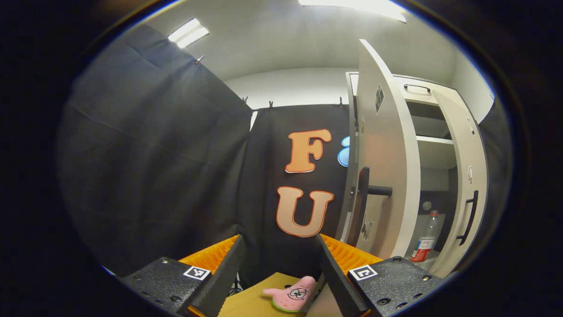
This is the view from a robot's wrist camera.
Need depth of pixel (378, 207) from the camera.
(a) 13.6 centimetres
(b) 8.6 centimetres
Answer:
a
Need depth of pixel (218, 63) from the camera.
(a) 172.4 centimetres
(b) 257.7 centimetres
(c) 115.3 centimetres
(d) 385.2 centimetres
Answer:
a
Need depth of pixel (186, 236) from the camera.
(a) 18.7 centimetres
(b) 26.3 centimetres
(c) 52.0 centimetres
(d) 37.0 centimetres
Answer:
c
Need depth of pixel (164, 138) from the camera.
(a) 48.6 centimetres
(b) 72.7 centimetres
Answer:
a
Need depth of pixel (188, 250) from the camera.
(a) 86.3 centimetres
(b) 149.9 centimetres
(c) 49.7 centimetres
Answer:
c
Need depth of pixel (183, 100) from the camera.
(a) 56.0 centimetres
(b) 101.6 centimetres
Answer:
a
